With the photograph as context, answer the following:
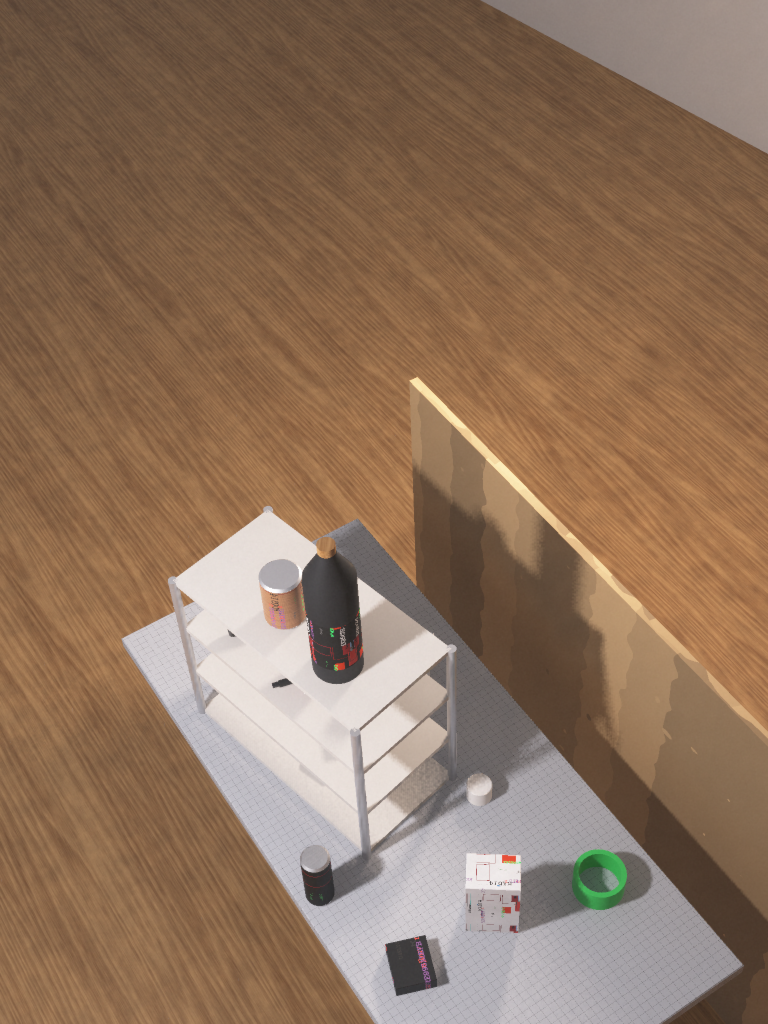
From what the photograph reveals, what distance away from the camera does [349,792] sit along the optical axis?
2.659 meters

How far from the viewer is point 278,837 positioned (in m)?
2.767

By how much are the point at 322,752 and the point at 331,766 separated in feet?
0.113

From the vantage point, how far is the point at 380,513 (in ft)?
13.606

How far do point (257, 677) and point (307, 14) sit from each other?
396.2cm

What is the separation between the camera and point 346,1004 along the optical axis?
10.547 ft

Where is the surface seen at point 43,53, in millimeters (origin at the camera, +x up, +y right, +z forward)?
(1786, -1326, 5794)

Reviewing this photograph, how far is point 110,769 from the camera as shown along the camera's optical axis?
3.629 m

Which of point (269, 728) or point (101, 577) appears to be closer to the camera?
point (269, 728)

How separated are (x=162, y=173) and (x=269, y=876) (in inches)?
109.32

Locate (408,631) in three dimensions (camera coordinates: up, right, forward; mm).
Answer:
(-205, 42, 2557)

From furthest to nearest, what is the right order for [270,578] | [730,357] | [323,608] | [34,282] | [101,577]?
[34,282] > [730,357] > [101,577] > [270,578] > [323,608]

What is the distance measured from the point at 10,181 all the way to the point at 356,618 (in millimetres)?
3398

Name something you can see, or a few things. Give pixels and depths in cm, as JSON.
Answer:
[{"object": "box", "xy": [492, 893], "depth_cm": 251.8}, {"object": "cylinder", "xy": [479, 789], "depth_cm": 277.4}]

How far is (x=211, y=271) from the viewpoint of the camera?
4875 millimetres

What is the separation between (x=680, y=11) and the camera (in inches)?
202.82

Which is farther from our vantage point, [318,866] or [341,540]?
[341,540]

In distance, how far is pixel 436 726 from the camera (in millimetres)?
2744
